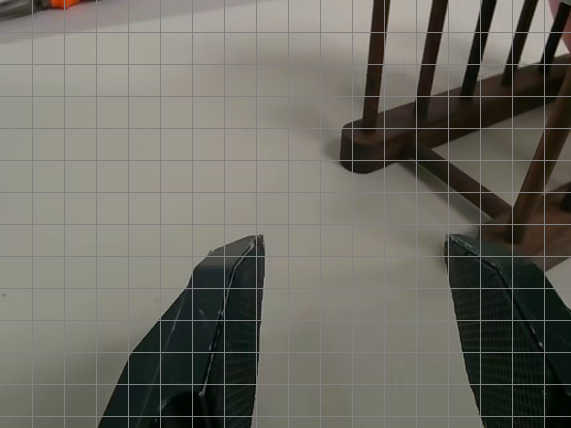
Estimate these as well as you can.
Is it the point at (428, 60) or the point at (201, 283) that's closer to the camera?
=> the point at (201, 283)
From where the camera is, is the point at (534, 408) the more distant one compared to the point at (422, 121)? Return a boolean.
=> false
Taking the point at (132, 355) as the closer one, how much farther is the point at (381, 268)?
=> 12.3 centimeters
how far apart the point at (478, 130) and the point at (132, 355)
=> 24.8 centimeters
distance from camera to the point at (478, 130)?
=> 26.5 centimeters
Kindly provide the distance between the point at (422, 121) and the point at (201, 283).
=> 19.4 centimeters
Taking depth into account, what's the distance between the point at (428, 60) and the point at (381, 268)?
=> 11.0 centimeters
